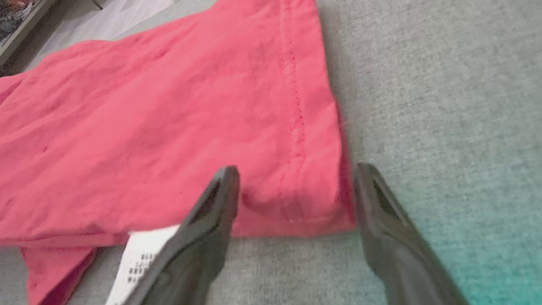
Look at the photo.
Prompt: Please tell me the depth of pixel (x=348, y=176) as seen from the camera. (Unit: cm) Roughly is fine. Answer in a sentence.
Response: The distance between the camera and pixel (x=348, y=176) comes out to 11 cm.

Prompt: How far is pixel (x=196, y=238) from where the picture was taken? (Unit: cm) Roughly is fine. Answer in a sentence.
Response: The distance between the camera and pixel (x=196, y=238) comes out to 8 cm.

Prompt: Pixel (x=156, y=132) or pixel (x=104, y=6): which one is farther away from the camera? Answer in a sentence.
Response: Comparing pixel (x=156, y=132) with pixel (x=104, y=6), the object at greater depth is pixel (x=104, y=6).

